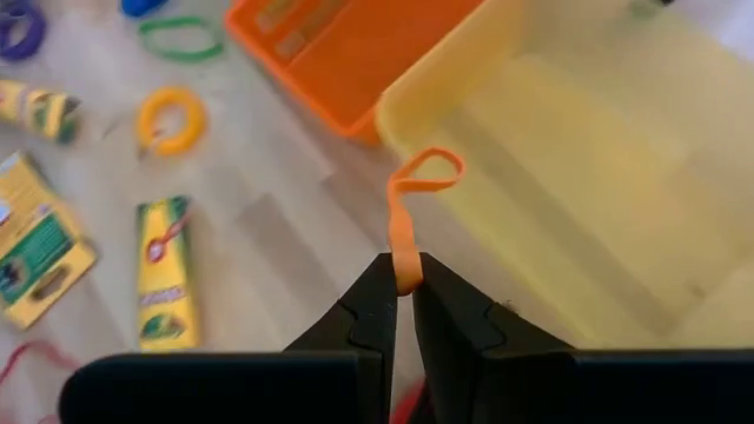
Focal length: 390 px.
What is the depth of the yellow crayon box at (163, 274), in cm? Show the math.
Physical size ≈ 3.2 cm
Edges: (138, 276), (190, 272)
Apparent size = √((190 - 138)² + (276 - 272)²) = 52 px
Depth = focal length · physical size / apparent size = 390 · 3.2 / 52 = 24.0 cm
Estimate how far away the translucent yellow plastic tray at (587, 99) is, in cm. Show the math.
Physical size ≈ 17.6 cm
Edges: (494, 251), (715, 42)
Apparent size = √((715 - 494)² + (251 - 42)²) = 304 px
Depth = focal length · physical size / apparent size = 390 · 17.6 / 304 = 22.6 cm
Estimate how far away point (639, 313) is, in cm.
19.9
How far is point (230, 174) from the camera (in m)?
0.261
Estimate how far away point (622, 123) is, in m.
0.220
